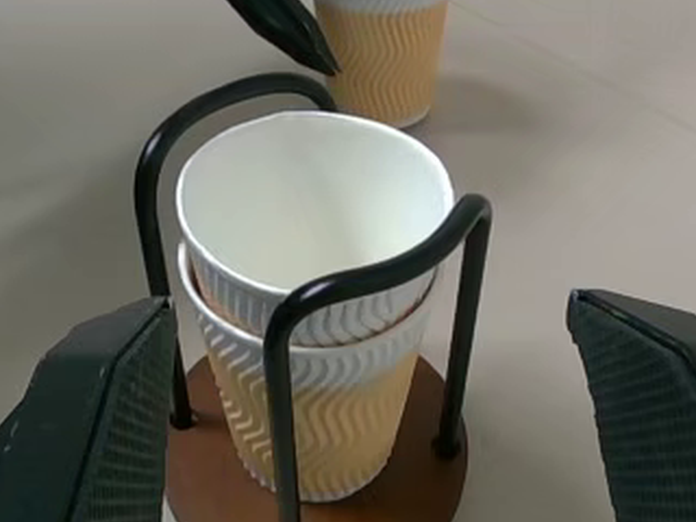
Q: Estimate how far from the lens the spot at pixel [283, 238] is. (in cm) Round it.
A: By my estimate, the spot at pixel [283, 238] is 26 cm from the camera.
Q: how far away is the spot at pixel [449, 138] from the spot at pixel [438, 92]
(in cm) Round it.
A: The spot at pixel [438, 92] and the spot at pixel [449, 138] sit about 4 cm from each other.
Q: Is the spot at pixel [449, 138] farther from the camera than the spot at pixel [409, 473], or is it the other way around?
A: Between the spot at pixel [449, 138] and the spot at pixel [409, 473], the greater distance from the camera belongs to the spot at pixel [449, 138].
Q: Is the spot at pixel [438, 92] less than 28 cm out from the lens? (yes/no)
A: No.
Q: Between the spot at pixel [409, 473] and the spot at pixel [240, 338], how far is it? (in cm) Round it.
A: Measured in 3D, the distance from the spot at pixel [240, 338] to the spot at pixel [409, 473] is 9 cm.
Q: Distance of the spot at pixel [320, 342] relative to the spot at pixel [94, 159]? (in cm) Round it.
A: The 3D distance between the spot at pixel [94, 159] and the spot at pixel [320, 342] comes to 24 cm.
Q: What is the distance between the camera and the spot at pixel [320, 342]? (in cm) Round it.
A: The spot at pixel [320, 342] appears at a camera distance of 21 cm.
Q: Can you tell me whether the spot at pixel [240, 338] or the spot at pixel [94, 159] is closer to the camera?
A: In this photo, of the spot at pixel [240, 338] and the spot at pixel [94, 159], the one closer to the camera is the spot at pixel [240, 338].
